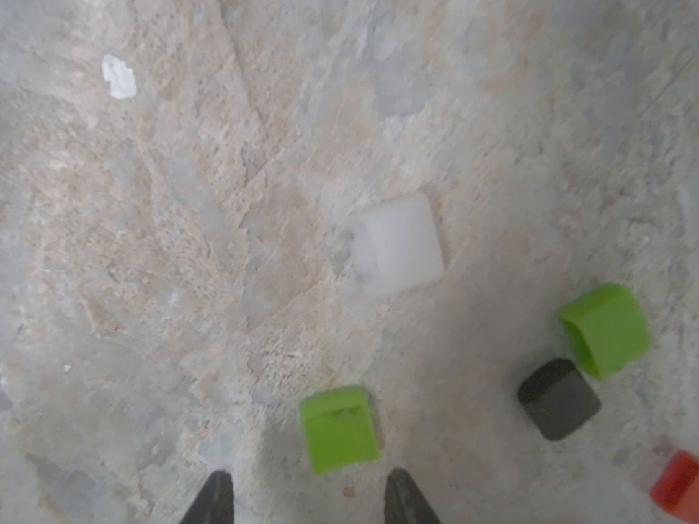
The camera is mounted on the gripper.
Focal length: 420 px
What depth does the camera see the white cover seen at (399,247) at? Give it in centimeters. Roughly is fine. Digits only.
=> 10
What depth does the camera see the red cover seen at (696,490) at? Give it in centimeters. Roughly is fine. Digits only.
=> 12
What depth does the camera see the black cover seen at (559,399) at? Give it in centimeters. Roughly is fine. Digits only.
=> 11
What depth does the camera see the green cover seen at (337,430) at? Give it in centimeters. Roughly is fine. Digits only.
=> 11
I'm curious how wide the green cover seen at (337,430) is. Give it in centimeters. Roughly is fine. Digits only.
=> 2
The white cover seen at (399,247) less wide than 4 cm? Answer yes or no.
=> yes
